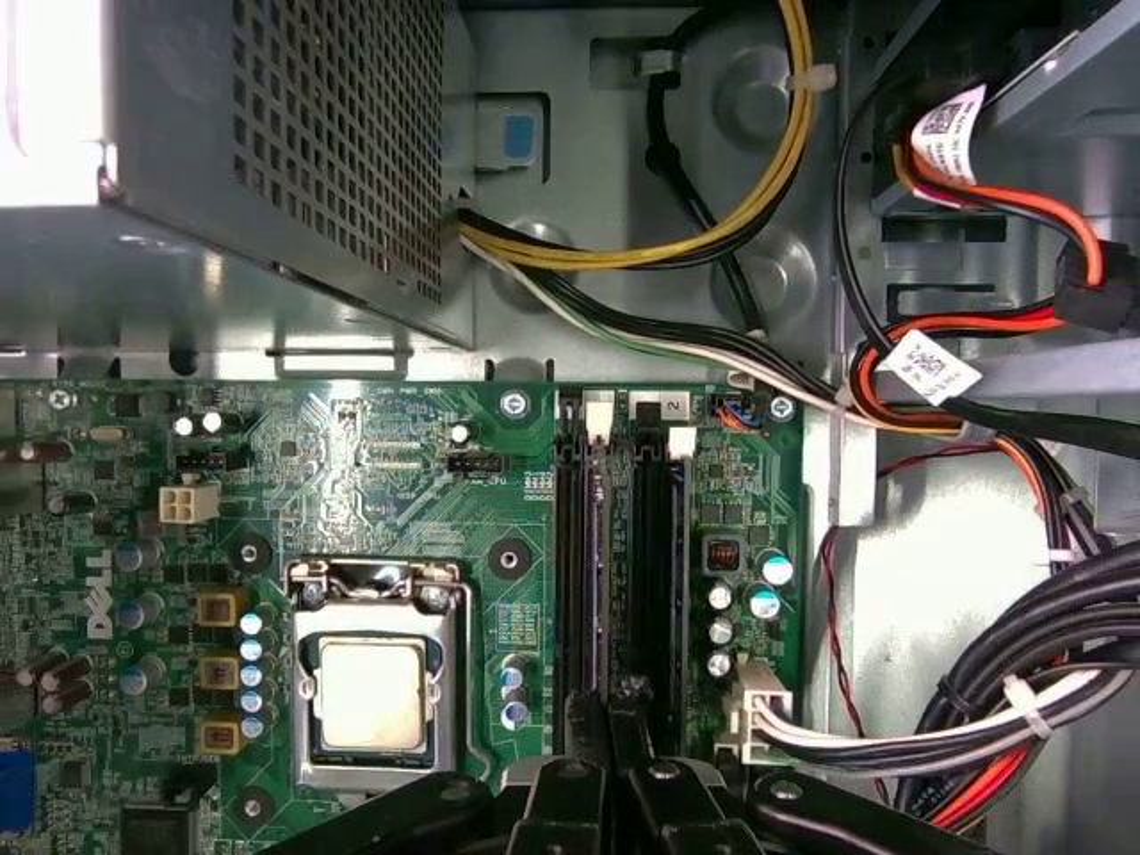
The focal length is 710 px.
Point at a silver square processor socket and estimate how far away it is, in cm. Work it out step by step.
Location: (369, 704)
Opposite edges: (370, 638), (370, 750)
Apparent span = 750 - 638 = 112 px
Real span ≈ 3.2 cm
Depth = focal length · real span / apparent span = 710 · 3.2 / 112 = 20.3 cm
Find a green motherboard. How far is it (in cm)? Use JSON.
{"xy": [196, 529], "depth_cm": 20.4}
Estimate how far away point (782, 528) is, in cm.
19.4
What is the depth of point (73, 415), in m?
0.204
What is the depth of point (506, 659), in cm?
19.8
